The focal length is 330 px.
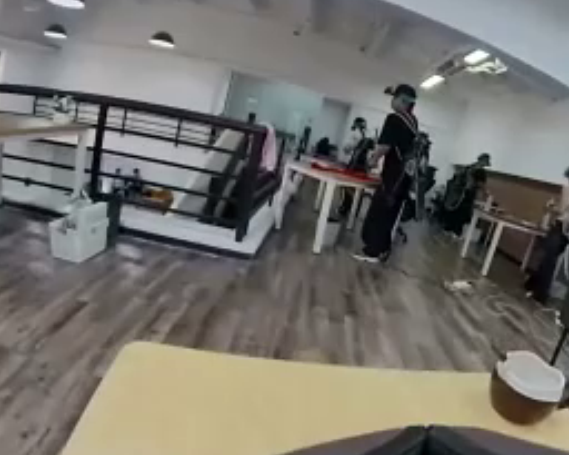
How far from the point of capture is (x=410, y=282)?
291.2cm

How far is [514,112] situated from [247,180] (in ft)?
15.66

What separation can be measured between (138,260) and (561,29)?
3.91 metres

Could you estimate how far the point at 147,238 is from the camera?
2858mm

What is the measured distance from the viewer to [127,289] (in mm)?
2055

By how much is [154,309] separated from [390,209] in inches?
85.19

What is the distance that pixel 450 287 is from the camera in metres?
2.97

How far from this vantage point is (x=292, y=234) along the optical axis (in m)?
3.72

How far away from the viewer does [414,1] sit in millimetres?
2280

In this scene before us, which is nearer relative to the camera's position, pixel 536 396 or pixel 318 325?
pixel 536 396

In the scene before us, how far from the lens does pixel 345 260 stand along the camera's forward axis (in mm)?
3176

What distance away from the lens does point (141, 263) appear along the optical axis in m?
2.43

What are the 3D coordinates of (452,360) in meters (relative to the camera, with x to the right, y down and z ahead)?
(0.946, 0.802, 1.710)

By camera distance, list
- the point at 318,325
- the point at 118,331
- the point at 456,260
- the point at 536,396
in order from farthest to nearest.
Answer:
the point at 456,260, the point at 318,325, the point at 118,331, the point at 536,396

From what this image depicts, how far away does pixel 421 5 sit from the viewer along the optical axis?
89.69 inches

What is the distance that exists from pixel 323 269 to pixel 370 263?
2.156ft

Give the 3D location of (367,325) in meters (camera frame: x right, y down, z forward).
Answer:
(0.495, 0.616, 2.022)

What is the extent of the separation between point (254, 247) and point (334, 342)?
1288 millimetres

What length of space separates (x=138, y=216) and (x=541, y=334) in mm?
3642

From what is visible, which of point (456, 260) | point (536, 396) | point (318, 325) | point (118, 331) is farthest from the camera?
point (456, 260)

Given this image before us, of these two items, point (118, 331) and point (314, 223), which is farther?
point (314, 223)

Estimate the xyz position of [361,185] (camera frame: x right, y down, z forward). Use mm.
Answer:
(704, -412, 3172)
